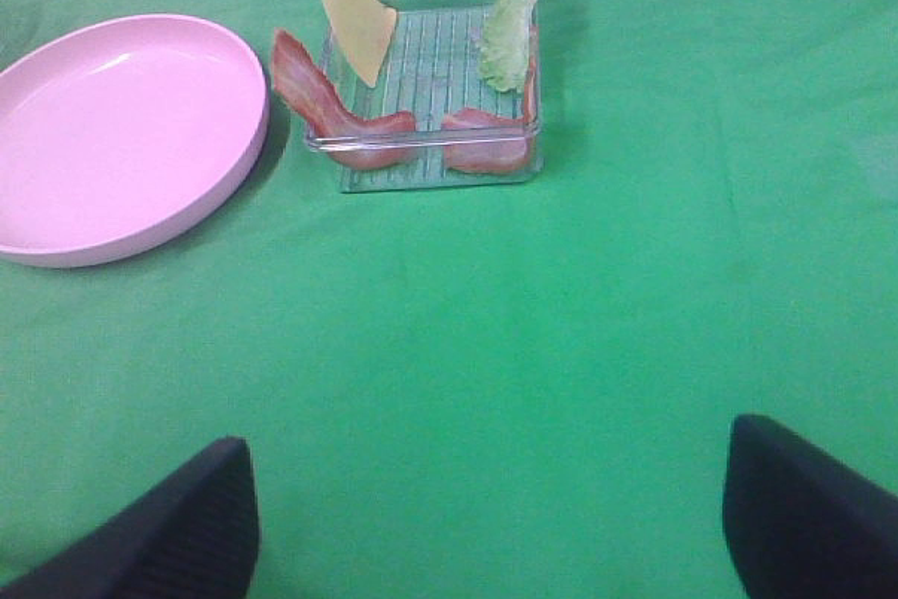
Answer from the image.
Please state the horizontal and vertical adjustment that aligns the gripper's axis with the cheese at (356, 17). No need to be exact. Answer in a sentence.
The lateral and vertical move bringing the gripper in line with the cheese at (356, 17) is 7 cm left and 6 cm up.
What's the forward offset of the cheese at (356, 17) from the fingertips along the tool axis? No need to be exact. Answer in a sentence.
The forward offset of the cheese at (356, 17) from the gripper's fingertips along the gripper's pointing direction is 42 cm.
